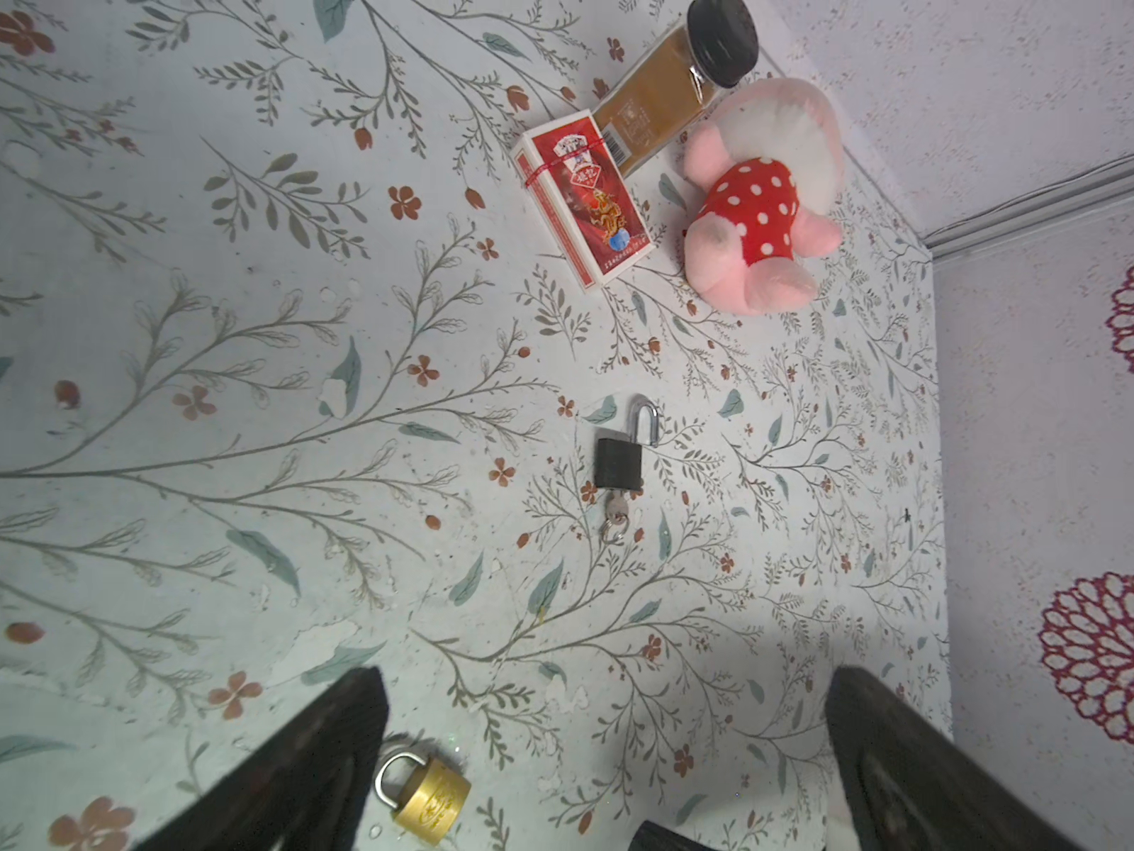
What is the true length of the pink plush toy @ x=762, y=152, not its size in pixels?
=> approx. 0.167 m
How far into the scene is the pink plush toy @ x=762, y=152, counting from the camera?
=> approx. 0.345 m
